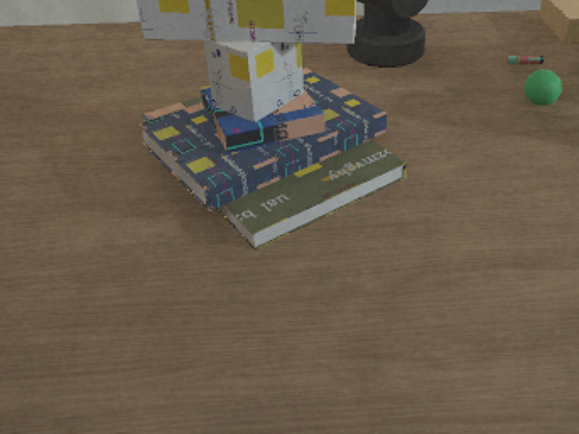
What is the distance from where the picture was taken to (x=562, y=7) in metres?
0.754

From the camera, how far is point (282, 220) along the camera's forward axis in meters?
0.466

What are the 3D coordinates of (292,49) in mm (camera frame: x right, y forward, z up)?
(3, 503, 148)

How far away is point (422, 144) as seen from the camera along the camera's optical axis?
569 millimetres

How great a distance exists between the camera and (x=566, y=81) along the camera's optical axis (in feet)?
2.155

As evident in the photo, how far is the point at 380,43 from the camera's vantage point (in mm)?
690

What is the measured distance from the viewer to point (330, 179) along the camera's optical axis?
0.503 metres

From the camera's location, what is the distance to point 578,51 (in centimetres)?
72.2

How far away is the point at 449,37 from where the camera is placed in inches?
30.55

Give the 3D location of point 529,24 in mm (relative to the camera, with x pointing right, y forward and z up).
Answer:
(354, 803, 284)

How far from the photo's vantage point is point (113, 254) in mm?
475
